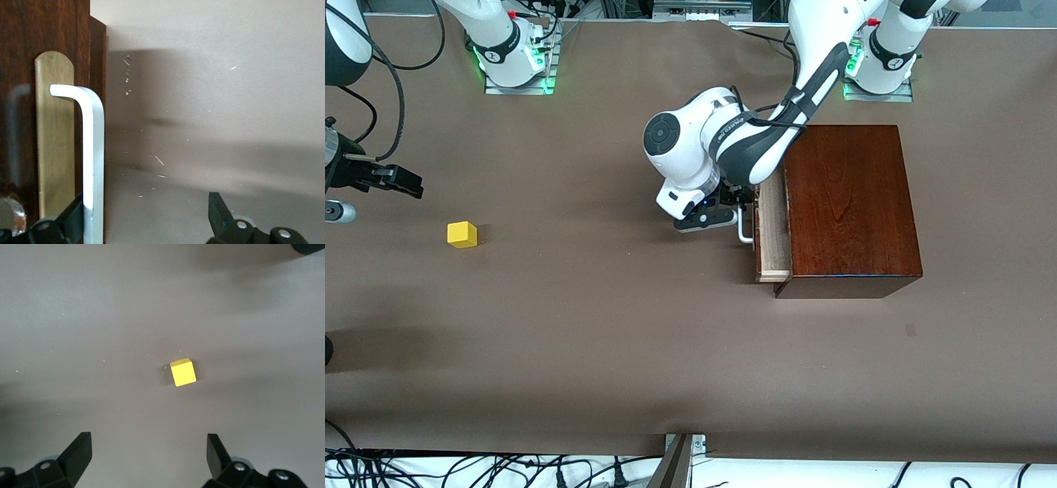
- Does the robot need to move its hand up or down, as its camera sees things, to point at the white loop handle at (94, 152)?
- Looks like up.
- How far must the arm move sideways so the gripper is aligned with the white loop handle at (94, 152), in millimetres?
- Close to 34 mm to the left.
